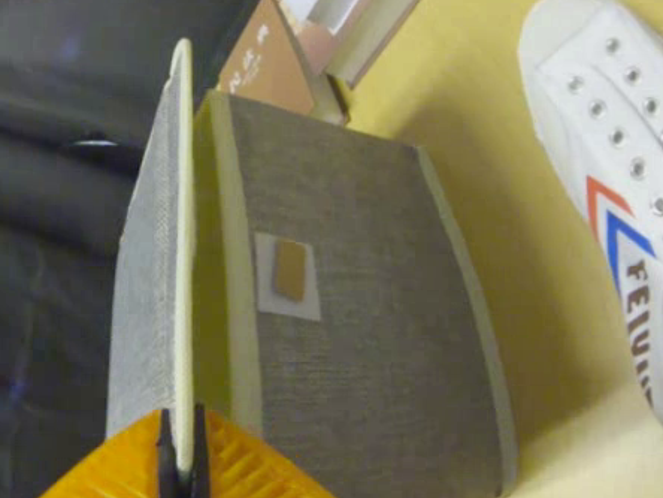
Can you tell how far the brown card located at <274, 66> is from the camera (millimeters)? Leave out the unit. 518
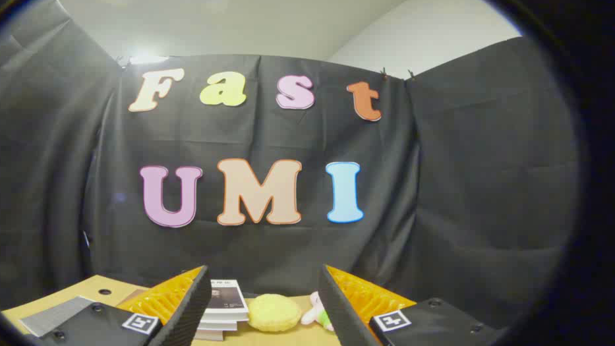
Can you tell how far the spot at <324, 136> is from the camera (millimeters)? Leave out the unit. 1102
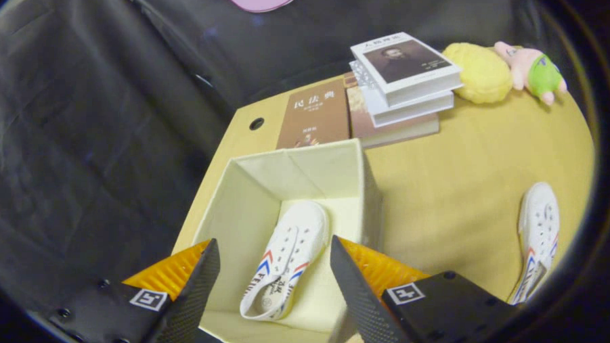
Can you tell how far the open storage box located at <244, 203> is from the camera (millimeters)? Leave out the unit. 340
